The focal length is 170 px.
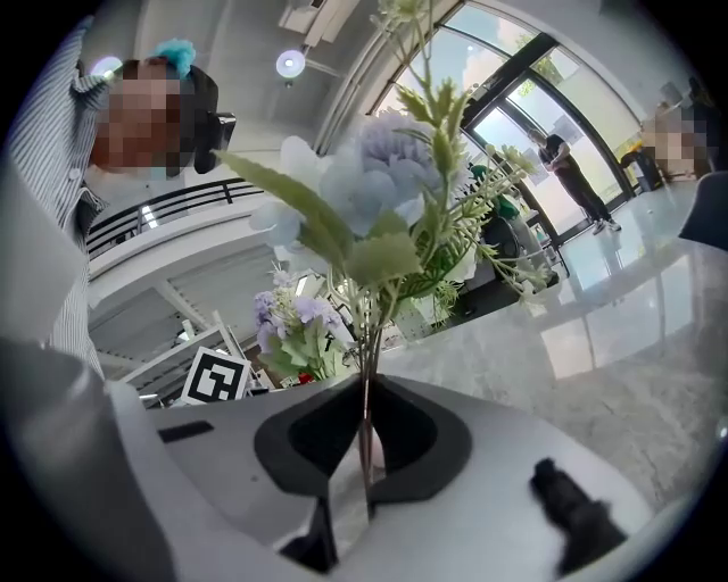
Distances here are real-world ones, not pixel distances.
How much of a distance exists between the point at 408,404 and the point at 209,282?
3.263 metres

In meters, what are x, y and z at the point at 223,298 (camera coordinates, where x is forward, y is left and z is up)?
(2.652, 2.677, -0.133)

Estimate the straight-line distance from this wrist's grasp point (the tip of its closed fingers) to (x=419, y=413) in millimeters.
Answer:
55

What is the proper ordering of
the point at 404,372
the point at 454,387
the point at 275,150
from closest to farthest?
1. the point at 454,387
2. the point at 404,372
3. the point at 275,150

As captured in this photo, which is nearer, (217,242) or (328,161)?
(328,161)

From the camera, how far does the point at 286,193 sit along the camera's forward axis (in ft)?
0.250

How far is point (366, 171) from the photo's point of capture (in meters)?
0.080

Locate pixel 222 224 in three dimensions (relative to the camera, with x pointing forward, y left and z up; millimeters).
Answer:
(1543, 1652, 761)

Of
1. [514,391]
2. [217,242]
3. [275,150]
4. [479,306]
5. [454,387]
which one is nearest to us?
[514,391]

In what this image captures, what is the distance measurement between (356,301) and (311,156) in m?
0.088

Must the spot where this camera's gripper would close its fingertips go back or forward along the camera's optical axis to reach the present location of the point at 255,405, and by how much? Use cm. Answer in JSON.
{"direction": "back", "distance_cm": 5.0}

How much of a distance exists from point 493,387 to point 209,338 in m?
2.092

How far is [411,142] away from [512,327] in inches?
17.91

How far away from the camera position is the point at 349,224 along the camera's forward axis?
0.091 m

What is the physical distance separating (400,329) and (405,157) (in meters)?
4.122

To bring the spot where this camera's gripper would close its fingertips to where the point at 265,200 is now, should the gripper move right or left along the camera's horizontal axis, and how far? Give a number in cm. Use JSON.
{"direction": "left", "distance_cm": 131.7}

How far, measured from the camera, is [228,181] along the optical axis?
1.971 m

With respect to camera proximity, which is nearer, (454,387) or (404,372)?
(454,387)

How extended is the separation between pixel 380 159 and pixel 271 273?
3.649 m

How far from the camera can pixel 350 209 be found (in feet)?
0.288

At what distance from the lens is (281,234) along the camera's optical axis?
0.089 meters

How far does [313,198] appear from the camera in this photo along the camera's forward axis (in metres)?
0.079

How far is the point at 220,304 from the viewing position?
8.834 feet

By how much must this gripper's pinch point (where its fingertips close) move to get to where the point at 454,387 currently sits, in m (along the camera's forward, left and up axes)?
(0.207, -0.191, -0.150)

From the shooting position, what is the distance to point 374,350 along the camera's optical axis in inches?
4.11

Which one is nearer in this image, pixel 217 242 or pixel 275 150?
pixel 217 242

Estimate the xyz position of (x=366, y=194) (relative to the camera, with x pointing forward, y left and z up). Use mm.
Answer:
(84, 0, 51)
